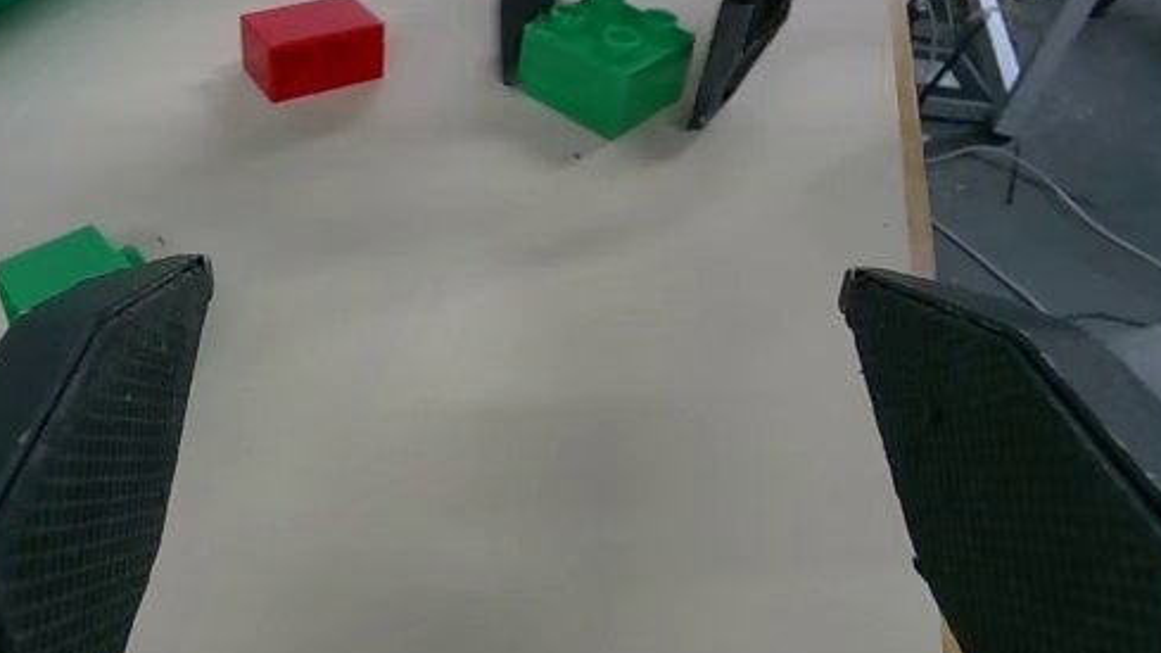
(1) Grasp planning: width of the green brick located at 604,60? A rough figure will do. Reply in plain English.
Solution: Something like 4 centimetres.
